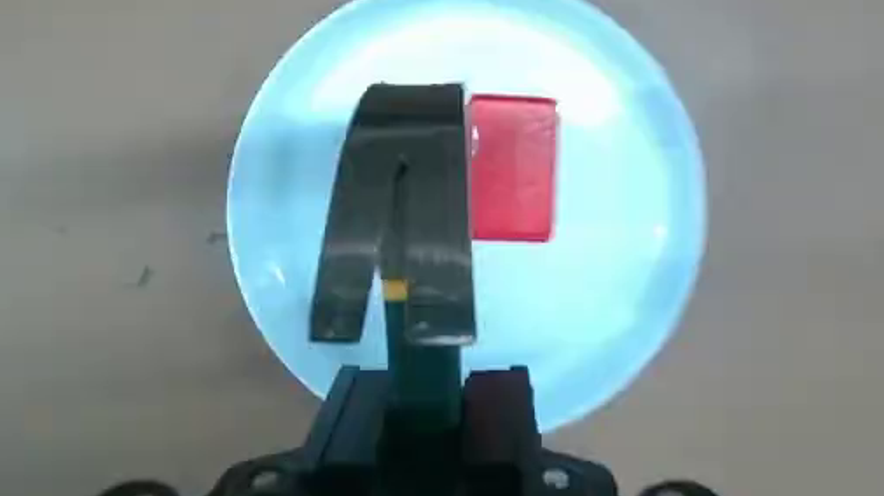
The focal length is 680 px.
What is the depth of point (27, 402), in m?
0.279
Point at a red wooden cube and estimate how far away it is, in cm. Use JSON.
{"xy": [514, 166], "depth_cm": 23.5}
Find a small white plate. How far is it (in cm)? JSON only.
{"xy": [612, 269], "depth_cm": 28.7}
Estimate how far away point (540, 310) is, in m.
0.287
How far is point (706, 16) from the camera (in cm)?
28.5
